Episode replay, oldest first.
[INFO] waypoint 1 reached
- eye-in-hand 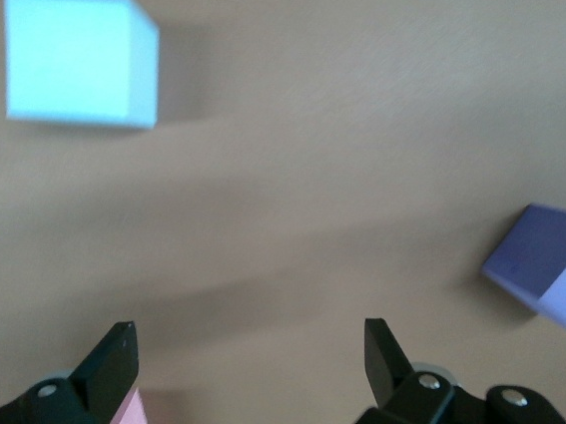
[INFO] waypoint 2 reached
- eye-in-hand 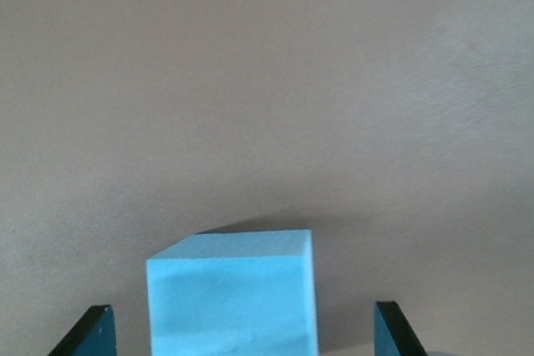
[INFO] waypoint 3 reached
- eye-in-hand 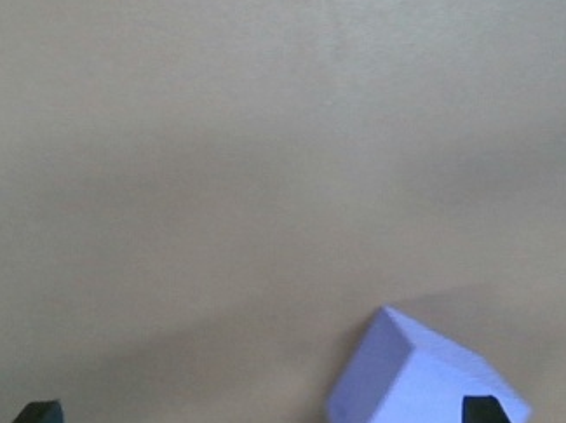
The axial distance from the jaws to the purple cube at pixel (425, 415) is 112 mm.
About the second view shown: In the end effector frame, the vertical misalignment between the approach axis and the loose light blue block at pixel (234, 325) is 2 mm down.
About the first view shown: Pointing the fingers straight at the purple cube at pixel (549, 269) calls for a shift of 172 mm to the right and 3 mm up.
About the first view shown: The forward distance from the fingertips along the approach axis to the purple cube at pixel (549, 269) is 61 mm.
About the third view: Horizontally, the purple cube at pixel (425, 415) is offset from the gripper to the right.
